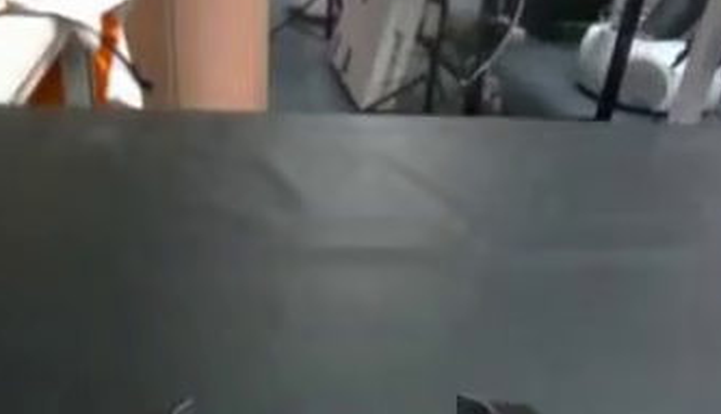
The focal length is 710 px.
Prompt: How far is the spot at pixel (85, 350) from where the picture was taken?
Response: 0.308 m

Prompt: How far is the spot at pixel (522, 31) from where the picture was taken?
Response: 3.909 m

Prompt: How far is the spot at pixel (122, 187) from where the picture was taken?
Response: 0.436 m

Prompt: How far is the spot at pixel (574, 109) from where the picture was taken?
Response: 2.980 m

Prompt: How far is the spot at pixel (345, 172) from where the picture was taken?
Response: 0.479 m

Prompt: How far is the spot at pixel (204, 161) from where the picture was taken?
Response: 0.474 m

